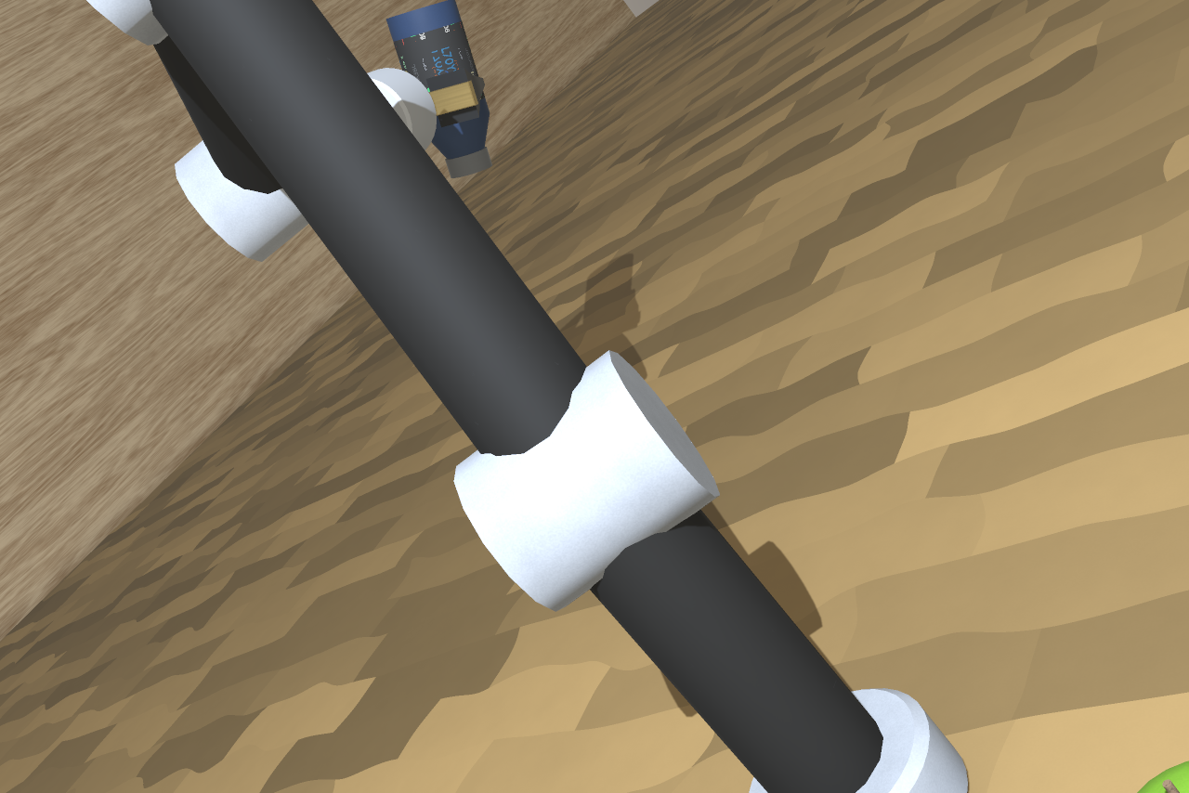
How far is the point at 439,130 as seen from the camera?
2.761 ft

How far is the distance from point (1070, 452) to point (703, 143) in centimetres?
138.1

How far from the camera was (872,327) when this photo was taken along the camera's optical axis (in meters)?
0.92

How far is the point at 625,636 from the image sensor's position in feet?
2.58

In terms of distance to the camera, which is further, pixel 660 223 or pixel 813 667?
pixel 660 223

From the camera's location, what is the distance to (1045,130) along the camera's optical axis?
1009 mm

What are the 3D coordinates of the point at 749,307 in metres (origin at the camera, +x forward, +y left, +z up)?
(1.147, -0.140, 0.080)

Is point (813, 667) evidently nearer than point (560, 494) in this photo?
No

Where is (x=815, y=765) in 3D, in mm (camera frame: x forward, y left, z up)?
(469, -82, -137)

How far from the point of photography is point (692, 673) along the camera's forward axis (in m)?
0.46

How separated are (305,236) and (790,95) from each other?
7.076 feet

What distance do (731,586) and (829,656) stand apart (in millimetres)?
191

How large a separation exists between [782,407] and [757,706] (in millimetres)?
470

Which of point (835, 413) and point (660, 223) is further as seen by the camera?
point (660, 223)

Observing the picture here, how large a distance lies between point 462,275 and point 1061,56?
2.876 ft

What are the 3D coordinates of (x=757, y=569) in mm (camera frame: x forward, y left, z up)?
(743, -96, -102)

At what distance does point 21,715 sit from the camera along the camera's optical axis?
1889 millimetres

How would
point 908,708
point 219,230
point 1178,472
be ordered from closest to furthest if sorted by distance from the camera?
point 908,708
point 1178,472
point 219,230

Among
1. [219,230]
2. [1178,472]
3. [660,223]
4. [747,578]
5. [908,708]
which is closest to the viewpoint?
[747,578]

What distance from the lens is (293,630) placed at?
4.226 ft

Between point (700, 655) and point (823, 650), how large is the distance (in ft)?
0.64

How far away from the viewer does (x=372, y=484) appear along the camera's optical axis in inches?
62.24

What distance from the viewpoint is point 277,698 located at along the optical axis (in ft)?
3.76
